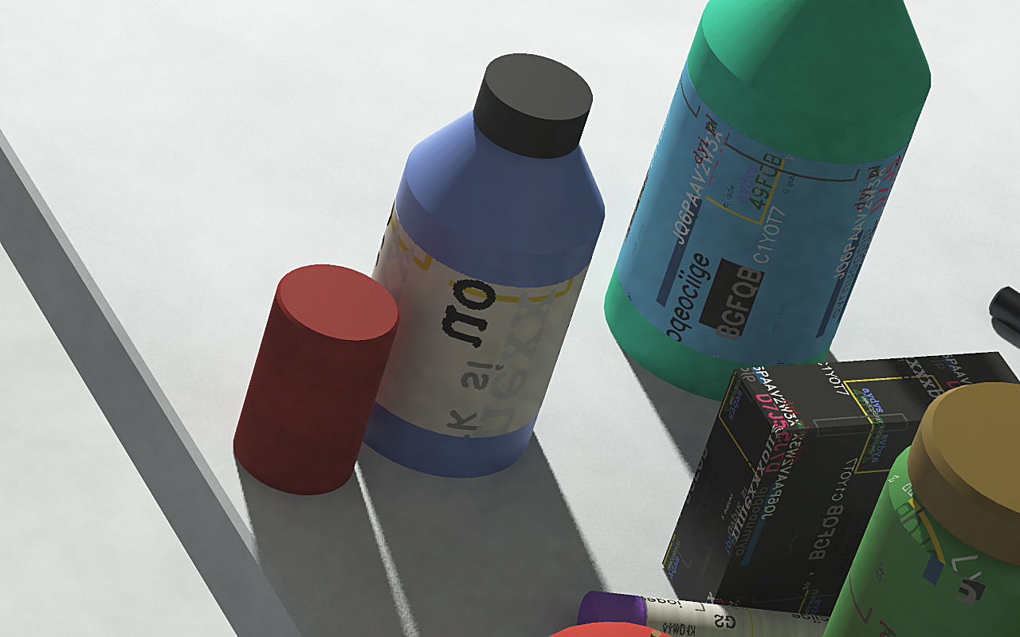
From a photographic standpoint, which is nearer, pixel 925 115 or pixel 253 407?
pixel 253 407

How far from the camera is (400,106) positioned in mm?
1338

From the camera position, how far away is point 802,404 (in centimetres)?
114.6

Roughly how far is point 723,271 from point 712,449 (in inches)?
3.36

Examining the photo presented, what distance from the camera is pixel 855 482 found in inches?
45.63

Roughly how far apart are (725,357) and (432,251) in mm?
127

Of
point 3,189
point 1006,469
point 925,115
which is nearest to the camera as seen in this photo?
point 1006,469

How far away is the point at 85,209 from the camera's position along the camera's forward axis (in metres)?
1.254

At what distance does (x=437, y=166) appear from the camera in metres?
1.160

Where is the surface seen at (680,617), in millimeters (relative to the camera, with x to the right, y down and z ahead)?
(45, 80, 1152)

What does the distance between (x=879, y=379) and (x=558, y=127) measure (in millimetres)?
112

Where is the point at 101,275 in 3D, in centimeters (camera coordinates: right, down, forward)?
(-11.7, -1.2, 123.1)

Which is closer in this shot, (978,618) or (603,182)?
(978,618)

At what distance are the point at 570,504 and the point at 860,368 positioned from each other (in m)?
0.095

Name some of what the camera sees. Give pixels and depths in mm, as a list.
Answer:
- bottle (485, 271): 1156 mm

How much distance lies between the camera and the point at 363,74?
1.347 m

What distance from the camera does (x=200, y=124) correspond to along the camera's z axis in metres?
1.303

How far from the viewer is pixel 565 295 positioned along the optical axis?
1.173 m
